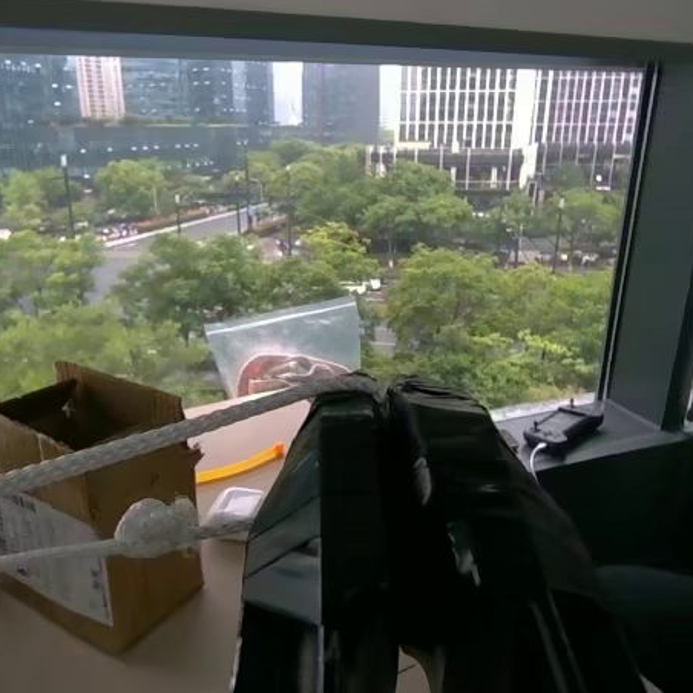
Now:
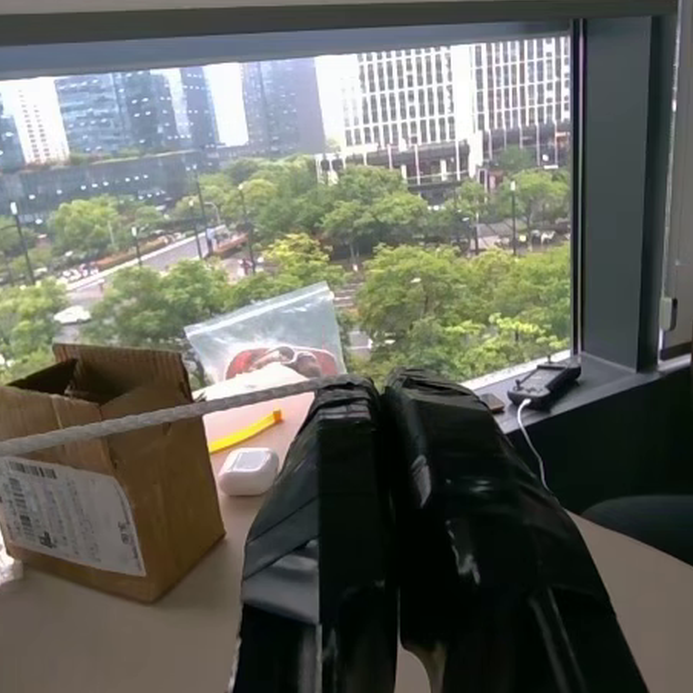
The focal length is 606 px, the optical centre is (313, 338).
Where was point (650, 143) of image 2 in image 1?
out of view
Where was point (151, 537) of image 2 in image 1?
[127, 587]
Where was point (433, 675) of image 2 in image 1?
on the gripper
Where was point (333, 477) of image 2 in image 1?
on the gripper
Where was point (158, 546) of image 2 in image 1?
[133, 597]
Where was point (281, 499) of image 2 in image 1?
on the gripper
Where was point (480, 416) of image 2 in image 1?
on the gripper
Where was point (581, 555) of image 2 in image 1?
on the gripper
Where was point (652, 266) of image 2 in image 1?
out of view
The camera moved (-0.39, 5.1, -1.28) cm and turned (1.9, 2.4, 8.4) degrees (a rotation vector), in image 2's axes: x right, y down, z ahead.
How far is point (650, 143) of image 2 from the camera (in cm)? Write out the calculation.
Match in image 1: out of view, so can't triangulate
Depth ≈ 89.6 cm
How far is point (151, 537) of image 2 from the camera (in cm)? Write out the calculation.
Match in image 1: (127, 587)
Lens distortion: small
With the camera's turn undone = (127, 587) rotated by (-1.9, -2.4, -8.4) degrees = (137, 641)
Shift in y = 641 - 537 = 104 px
Pixels from centre = 641 - 338 = 303 px
Depth = (focal length · move down - pixels from centre · move ahead) / shift = (606 · 5.1 - 303 · (-1.28)) / 104 = (3090.6 - (-387.84)) / 104 = 3478.44 / 104 = 33.4 cm
